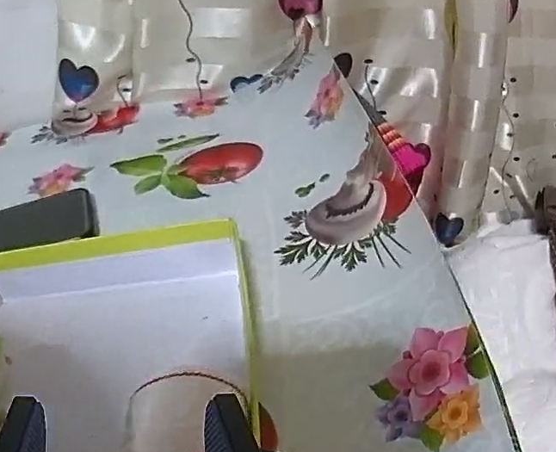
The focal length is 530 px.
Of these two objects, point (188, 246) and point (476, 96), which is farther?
point (476, 96)

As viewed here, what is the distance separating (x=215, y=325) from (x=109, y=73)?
33.3 cm

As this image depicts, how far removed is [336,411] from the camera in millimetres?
212

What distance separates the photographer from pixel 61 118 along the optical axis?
531 mm

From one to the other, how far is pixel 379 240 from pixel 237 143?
0.199 m

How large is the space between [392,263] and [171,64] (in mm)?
333

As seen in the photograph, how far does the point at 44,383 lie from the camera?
0.760 feet

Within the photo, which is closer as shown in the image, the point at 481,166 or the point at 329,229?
the point at 329,229

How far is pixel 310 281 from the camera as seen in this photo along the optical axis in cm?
28.2

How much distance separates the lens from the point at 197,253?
11.23 inches

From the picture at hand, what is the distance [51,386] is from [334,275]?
0.509 feet

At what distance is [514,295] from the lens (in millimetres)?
446

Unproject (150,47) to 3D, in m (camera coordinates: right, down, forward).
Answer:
(-0.113, -0.171, 0.475)

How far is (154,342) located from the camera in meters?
0.253

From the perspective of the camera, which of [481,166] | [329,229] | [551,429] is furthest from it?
[481,166]

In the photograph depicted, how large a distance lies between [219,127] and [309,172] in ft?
0.470

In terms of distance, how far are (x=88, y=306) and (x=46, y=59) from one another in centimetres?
34.3

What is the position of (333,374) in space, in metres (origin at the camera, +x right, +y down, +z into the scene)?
(0.026, 0.064, 0.228)

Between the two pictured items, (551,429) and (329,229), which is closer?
(329,229)

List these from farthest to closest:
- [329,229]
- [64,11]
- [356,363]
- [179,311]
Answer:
1. [64,11]
2. [329,229]
3. [179,311]
4. [356,363]

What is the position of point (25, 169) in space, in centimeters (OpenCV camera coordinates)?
(-23.6, -5.8, 45.9)

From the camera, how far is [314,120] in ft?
1.332

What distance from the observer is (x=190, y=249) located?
0.284 metres
